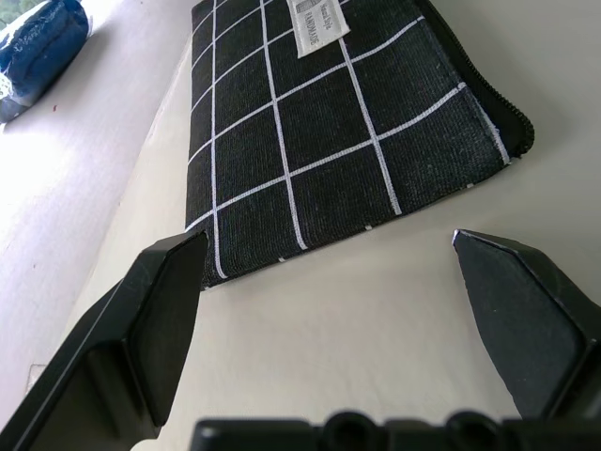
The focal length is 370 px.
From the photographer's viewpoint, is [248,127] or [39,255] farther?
[39,255]

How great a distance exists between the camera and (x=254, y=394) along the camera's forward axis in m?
0.120

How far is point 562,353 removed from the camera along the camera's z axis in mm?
63

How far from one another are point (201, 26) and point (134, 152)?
0.096 metres

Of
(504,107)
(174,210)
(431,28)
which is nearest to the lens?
(504,107)

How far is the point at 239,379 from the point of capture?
0.407 feet

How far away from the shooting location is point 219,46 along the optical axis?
0.212 m

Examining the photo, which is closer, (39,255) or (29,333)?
(29,333)

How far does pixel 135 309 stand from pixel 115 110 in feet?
0.949

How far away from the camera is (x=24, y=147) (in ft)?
1.296

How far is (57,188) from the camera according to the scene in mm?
288

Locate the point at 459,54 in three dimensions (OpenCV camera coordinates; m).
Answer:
(0.053, -0.058, 0.122)

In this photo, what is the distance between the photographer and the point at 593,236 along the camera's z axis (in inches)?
3.48

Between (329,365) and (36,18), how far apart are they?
0.522 meters

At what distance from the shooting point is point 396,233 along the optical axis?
114 millimetres

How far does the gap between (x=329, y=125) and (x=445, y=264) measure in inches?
2.59

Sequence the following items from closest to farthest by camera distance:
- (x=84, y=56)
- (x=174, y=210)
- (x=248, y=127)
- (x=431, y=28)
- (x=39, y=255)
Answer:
(x=431, y=28) → (x=248, y=127) → (x=174, y=210) → (x=39, y=255) → (x=84, y=56)

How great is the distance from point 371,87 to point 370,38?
0.026 metres

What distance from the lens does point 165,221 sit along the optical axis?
184mm

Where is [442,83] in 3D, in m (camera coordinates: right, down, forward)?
(0.047, -0.047, 0.120)

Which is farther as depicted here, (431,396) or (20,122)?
(20,122)

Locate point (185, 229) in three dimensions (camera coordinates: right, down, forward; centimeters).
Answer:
(-5.0, 0.1, 16.2)

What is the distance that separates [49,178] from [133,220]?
0.162 meters
